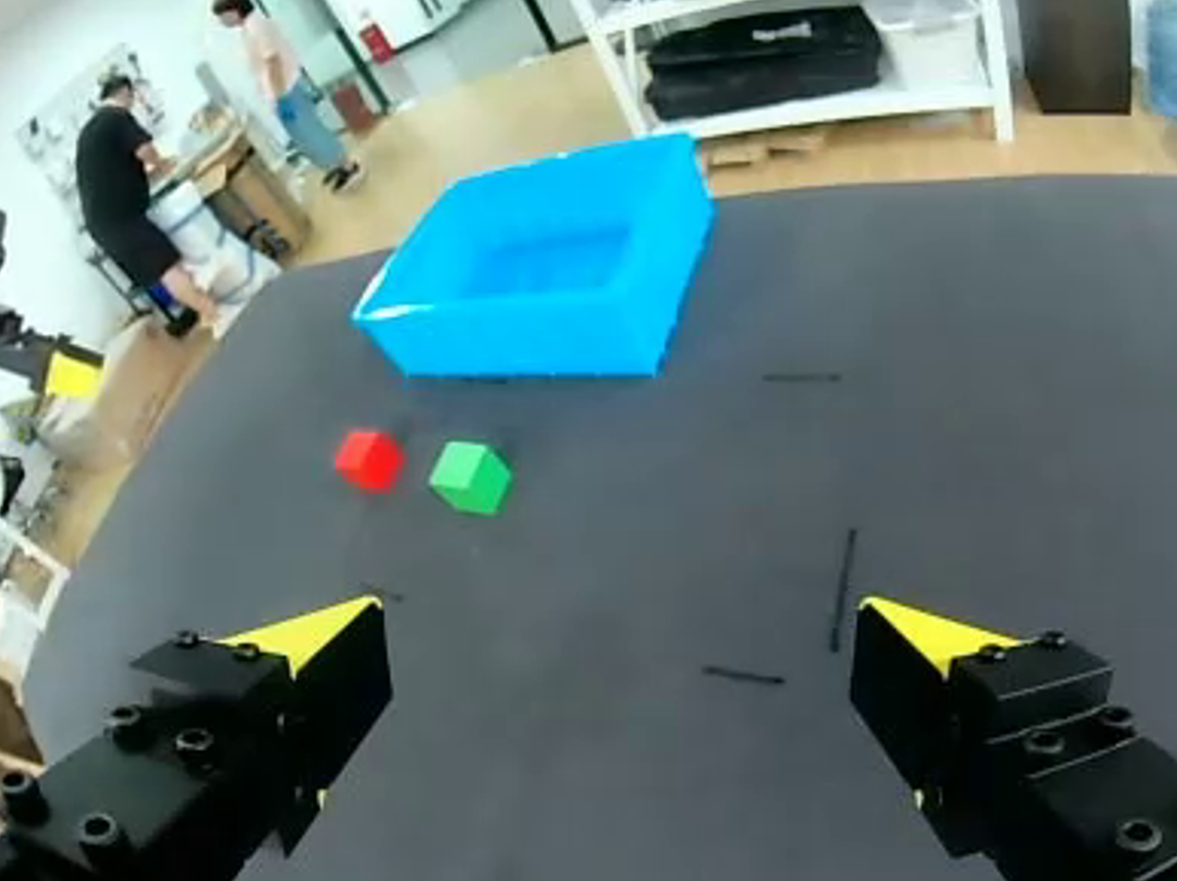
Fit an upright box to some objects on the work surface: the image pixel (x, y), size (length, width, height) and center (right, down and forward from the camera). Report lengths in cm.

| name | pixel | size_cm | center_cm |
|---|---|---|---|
| green cube | [468, 477] | [3.6, 3.5, 2.7] | [-6.6, 2.5, 37.5] |

